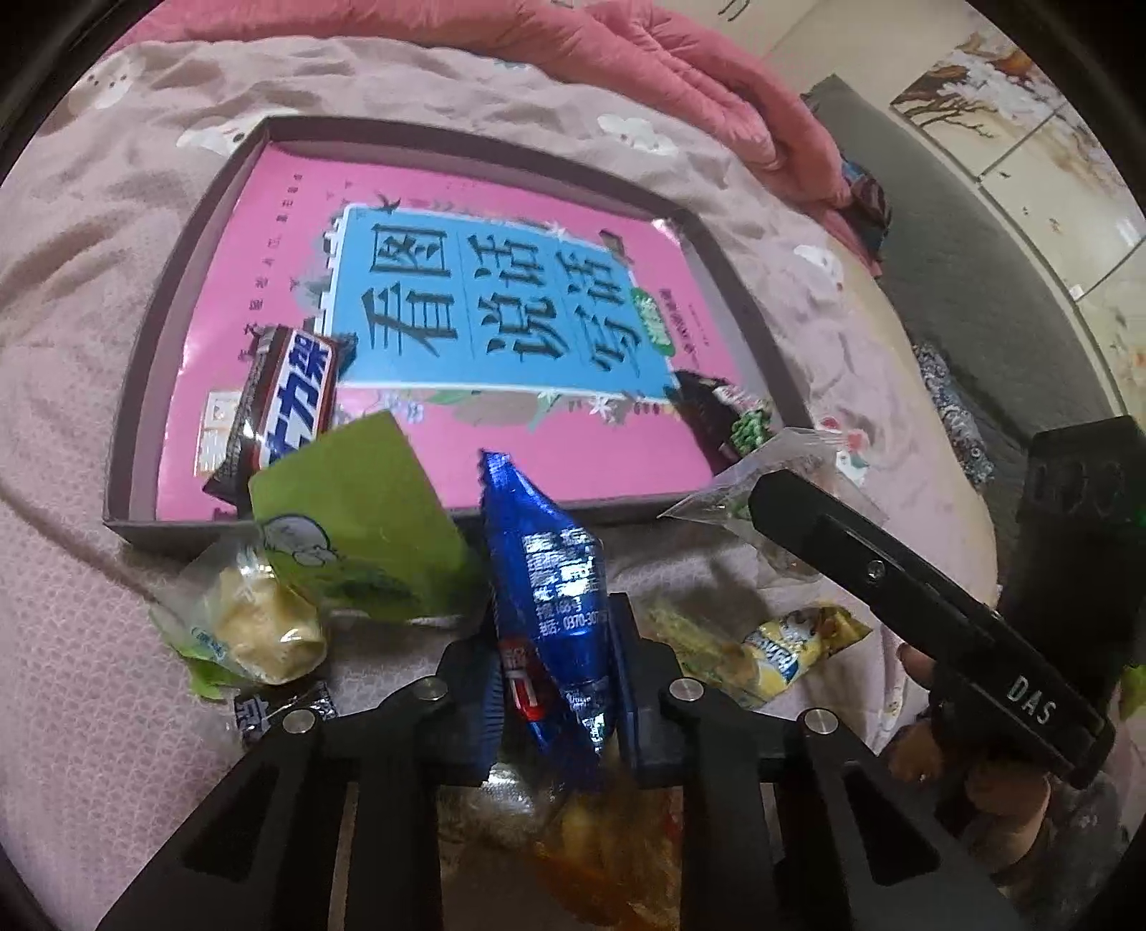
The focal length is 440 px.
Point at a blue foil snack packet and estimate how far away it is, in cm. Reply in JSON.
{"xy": [551, 596], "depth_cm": 8.8}
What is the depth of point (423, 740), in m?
0.067
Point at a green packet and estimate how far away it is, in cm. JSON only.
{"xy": [352, 518], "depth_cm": 7.1}
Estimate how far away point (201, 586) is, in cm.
7.7
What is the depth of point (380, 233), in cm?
17.1
